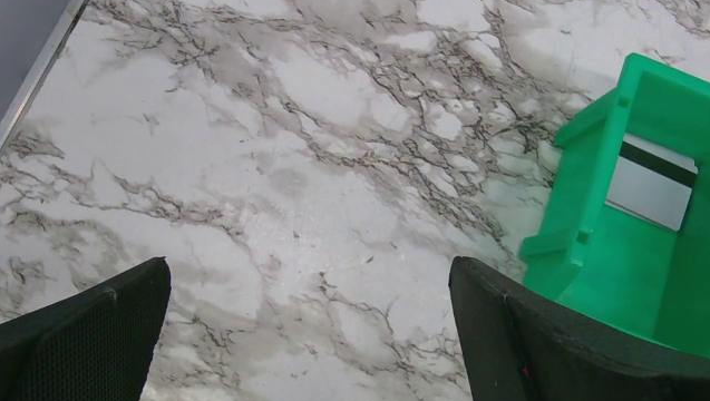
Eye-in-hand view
Q1. How far back from the lens is the metal rail seen at column 1, row 146? Tell me briefly.
A1. About 340 mm.

Q2. Where along the depth axis is the silver-grey card seen at column 650, row 182, counting from the camera? Tell me briefly.
A2. 370 mm or so.

Q3. Give me the depth of the spot at pixel column 535, row 123. Tell me briefly.
A3. 377 mm or so.

Q4. In this picture, how far from the camera is the spot at pixel column 243, row 164? Tell me briefly.
A4. Depth: 350 mm.

Q5. Need depth of the spot at pixel column 691, row 244 from the camera. Tell me briefly.
A5. Close to 349 mm.

Q6. Would you say the spot at pixel column 563, row 383 sits under 180 mm away from the camera? (yes/no)
A6. Yes.

Q7. What's the distance from my viewpoint to the spot at pixel column 214, row 52? Tell me briefly.
A7. 365 mm from the camera.

